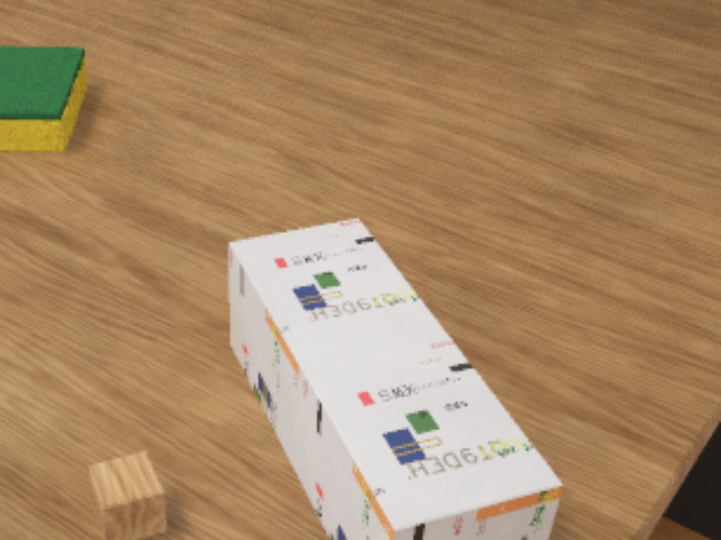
Q: Of the point at <405, 484> and the point at <238, 66>, which is a longer way from the camera?
A: the point at <238, 66>
Q: From this vantage point, how far off is the point at <315, 327>?
A: 18.6 inches
Q: Along the optical axis, what's the offset from the block seen at <127, 498> to the point at <630, 170>?
A: 12.2 inches
Q: Pick the farther one: the point at <574, 123> or the point at <313, 482>.
A: the point at <574, 123>
Q: What is the distance between the point at <313, 482> and the block seen at <127, 498>, measured point to point?
A: 3.3 inches
Q: Tell me the distance between the camera and the point at <428, 379>.
A: 17.7 inches
Q: Next, the distance between the point at <238, 66> and the point at <428, 379>.
A: 18.2 inches
